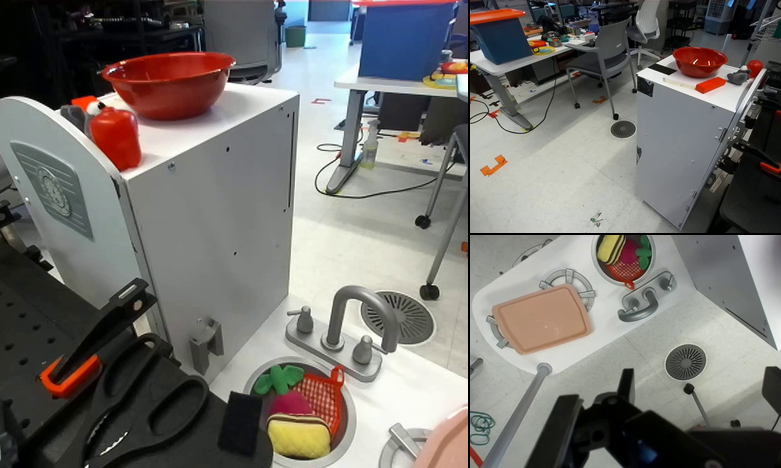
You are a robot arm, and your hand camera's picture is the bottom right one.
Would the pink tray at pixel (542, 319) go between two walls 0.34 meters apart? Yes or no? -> Yes.
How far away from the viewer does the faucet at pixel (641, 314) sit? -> Approx. 0.519 meters.
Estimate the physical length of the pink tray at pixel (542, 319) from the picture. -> Approx. 0.232 meters.
